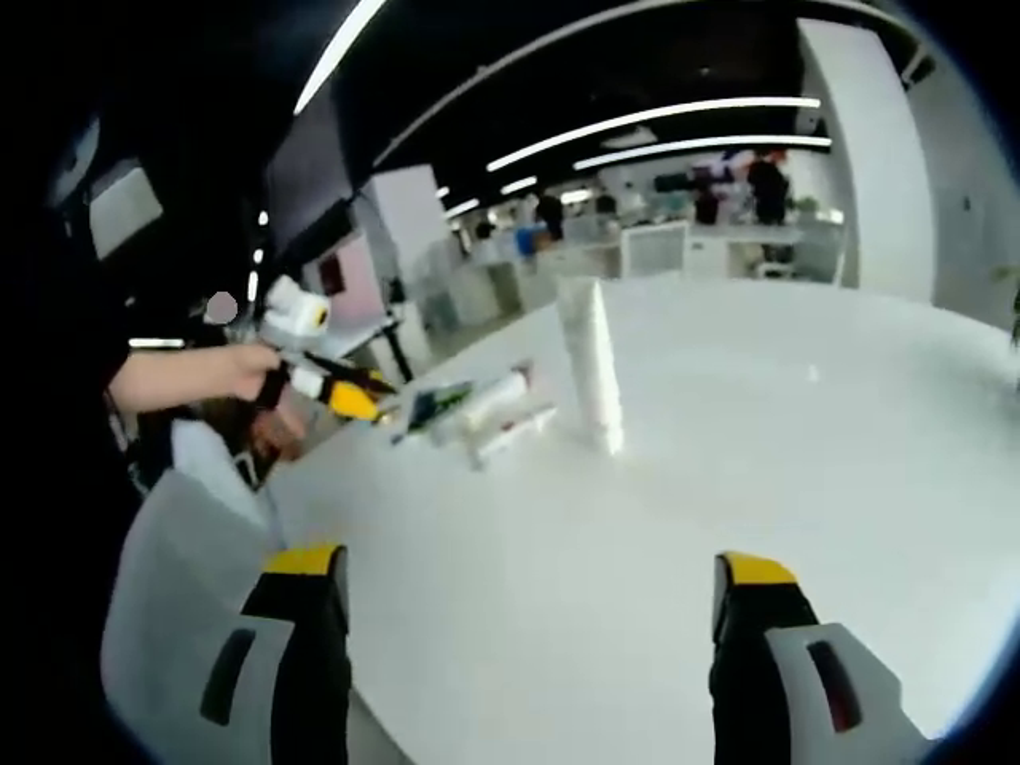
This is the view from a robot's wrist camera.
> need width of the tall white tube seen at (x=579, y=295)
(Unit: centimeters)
3.9cm
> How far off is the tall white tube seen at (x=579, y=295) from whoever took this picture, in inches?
11.4in
